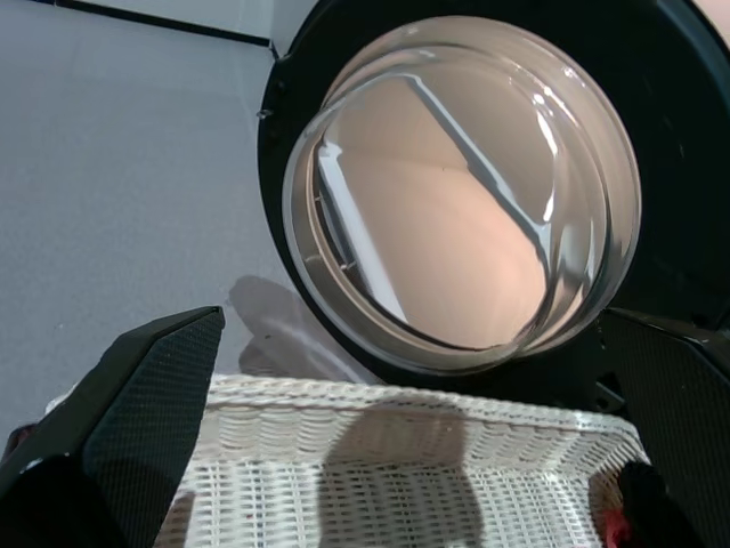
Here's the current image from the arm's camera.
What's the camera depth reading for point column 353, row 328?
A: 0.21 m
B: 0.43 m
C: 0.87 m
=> B
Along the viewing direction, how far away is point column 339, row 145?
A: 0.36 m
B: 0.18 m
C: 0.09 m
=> A
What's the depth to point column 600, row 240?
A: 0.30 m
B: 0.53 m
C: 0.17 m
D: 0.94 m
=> A
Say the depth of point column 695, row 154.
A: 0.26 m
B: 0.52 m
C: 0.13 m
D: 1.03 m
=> A
